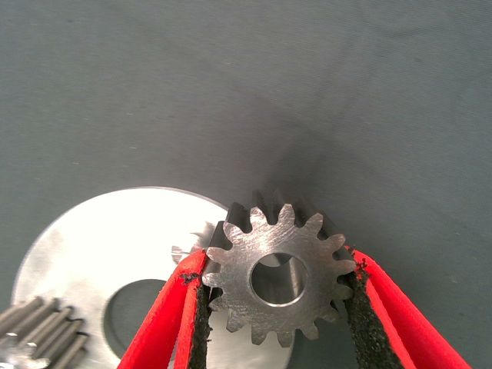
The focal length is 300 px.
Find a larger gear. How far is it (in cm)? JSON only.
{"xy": [279, 292], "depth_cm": 8.3}
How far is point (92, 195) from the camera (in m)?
0.138
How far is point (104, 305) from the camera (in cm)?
13.8
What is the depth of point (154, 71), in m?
0.131
